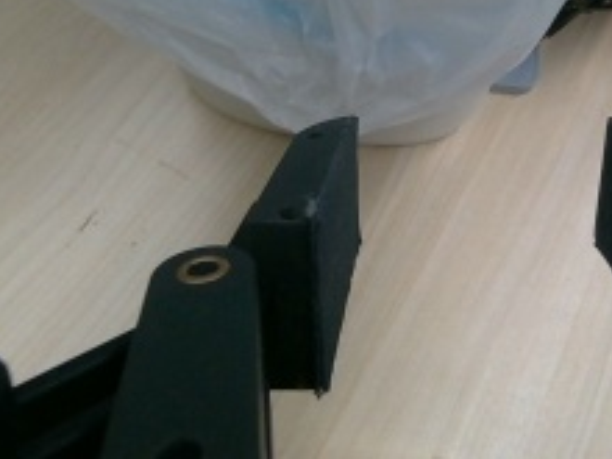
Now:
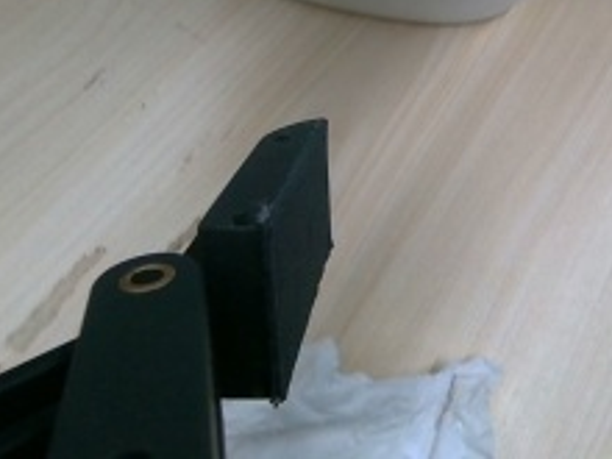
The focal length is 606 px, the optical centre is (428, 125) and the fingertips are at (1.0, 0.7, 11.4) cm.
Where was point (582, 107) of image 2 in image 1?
[530, 210]
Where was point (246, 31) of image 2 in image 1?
[224, 164]
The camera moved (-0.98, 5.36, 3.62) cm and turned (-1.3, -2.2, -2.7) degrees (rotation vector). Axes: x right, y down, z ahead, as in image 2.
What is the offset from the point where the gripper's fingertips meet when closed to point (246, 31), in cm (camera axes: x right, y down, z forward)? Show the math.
Same point in image 1: (224, 164)
Lens distortion: small
With the camera's turn undone = (224, 164) rotated by (1.3, 2.2, 2.7) degrees = (249, 141)
Parallax in y = 141 - 31 = 110 px
Pixels from centre = 141 - 125 = 16 px
Depth = (focal length × move down - pixels from centre × move ahead) / parallax = (606 × 5.36 - 16 × 3.62) / 110 = (3248.16 - 57.92) / 110 = 3190.24 / 110 = 29.0 cm
Right of the camera = (x - centre x) × depth / focal length = (246 - 428) × 29.0 / 606 = -8.7 cm
Down from the camera = (y - centre y) × depth / focal length = (31 - 125) × 29.0 / 606 = -4.5 cm
From the fingertips = (right, down, depth) - fingertips = (-8.7, -4.5, 29.0) - (1.0, 0.7, 11.4) = (-9.7, -5.2, 17.6) cm
Would the fingertips close on that exact spot? no
